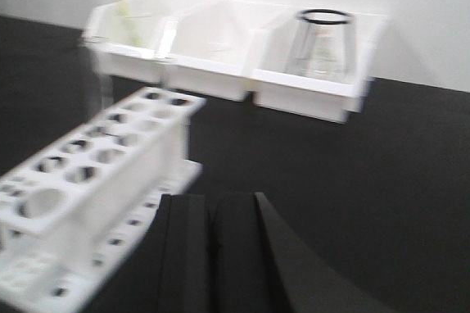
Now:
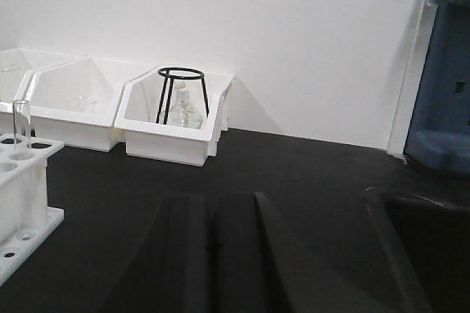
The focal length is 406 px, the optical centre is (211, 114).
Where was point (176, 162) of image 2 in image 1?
[312, 117]
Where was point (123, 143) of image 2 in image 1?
[255, 93]
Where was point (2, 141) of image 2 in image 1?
[145, 96]
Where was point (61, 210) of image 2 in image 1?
[200, 165]
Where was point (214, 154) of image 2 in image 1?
[356, 110]
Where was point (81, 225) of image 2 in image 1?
[216, 181]
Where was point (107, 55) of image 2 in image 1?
out of view
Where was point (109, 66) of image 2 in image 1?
[242, 8]
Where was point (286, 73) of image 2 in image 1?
[455, 13]
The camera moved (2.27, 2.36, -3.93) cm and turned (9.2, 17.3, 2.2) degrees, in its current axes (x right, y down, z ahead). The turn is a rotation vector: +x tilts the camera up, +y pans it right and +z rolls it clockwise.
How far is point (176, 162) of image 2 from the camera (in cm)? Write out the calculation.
Match in image 1: (312, 117)
Lens distortion: small
Corrected for the turn = (312, 117) rotated by (-9.2, -17.3, -2.2) degrees = (189, 181)
Disparity in y = 181 − 162 = 19 px
Pixels from centre = 181 − 114 = 67 px
Depth = (focal length × move down − pixels from centre × move ahead) / disparity = (406 × 2.36 − 67 × (-3.93)) / 19 = (958.16 − (-263.31)) / 19 = 1221.47 / 19 = 64.3 cm
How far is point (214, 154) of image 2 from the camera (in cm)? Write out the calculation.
Match in image 1: (356, 110)
Lens distortion: small
Corrected for the turn = (356, 110) rotated by (-9.2, -17.3, -2.2) degrees = (229, 171)
Disparity in y = 171 − 154 = 17 px
Pixels from centre = 171 − 114 = 57 px
Depth = (focal length × move down − pixels from centre × move ahead) / disparity = (406 × 2.36 − 57 × (-3.93)) / 17 = (958.16 − (-224.01)) / 17 = 1182.17 / 17 = 69.5 cm
